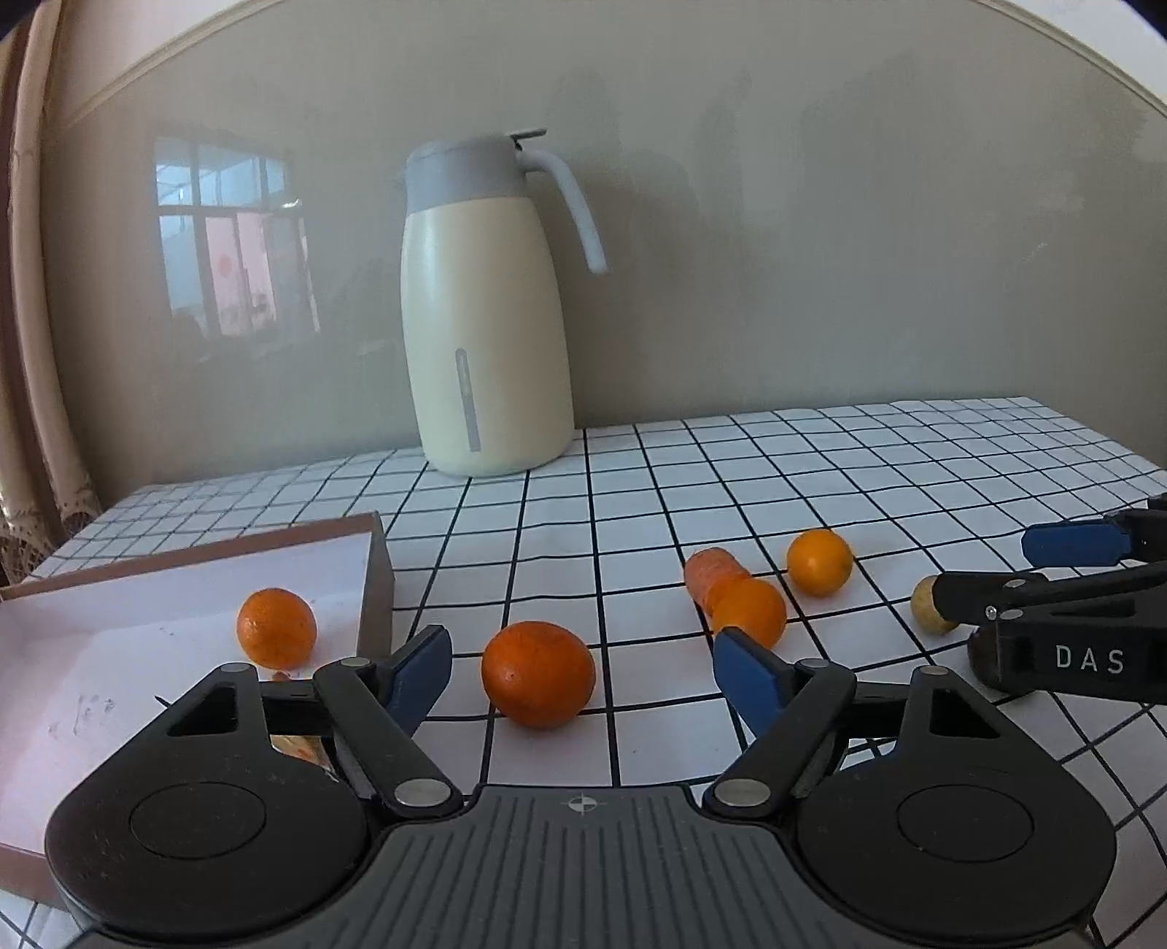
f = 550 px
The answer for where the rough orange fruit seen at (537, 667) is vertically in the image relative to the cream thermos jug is down.
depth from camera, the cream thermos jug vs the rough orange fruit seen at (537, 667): farther
